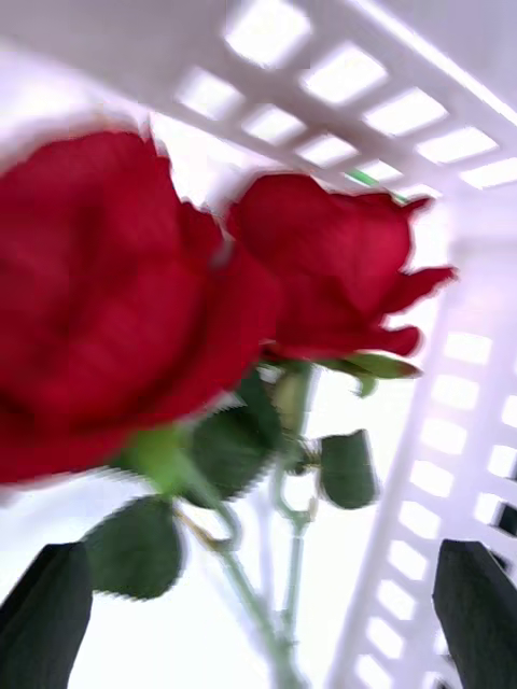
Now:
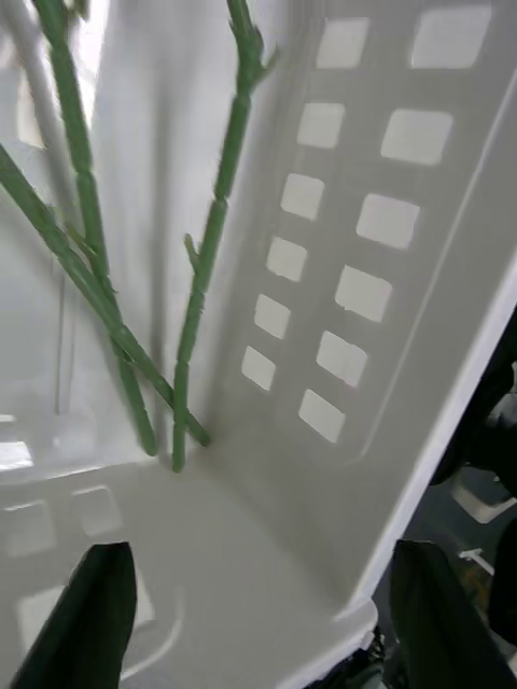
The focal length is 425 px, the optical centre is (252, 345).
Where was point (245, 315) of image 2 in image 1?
[367, 627]
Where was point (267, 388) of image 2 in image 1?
out of view
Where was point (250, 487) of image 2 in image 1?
out of view
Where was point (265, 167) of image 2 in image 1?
[383, 531]
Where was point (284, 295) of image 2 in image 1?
[400, 626]
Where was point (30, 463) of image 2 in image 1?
out of view
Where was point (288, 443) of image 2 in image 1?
out of view
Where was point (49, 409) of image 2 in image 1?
out of view
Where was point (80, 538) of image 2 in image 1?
out of view
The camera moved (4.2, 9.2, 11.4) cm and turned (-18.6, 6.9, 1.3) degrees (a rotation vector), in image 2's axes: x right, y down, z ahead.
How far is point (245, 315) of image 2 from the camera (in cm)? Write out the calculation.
In image 1: (367, 627)
Lens distortion: small
Corrected for the turn = (367, 627) rotated by (18.6, -6.9, -1.3) degrees = (305, 453)
Parallax in y = 453 − 315 = 138 px
Pixels from centre = 453 − 345 = 108 px
Depth = (focal length × move down − pixels from centre × move ahead) ÷ parallax = (425 × 9.2 − 108 × 11.4) ÷ 138 = (3910 − 1231.2) ÷ 138 = 2678.8 ÷ 138 = 19.4 cm
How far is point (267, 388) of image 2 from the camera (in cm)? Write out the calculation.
In image 1: out of view, so can't triangulate
Depth by eye ≈ 18.2 cm
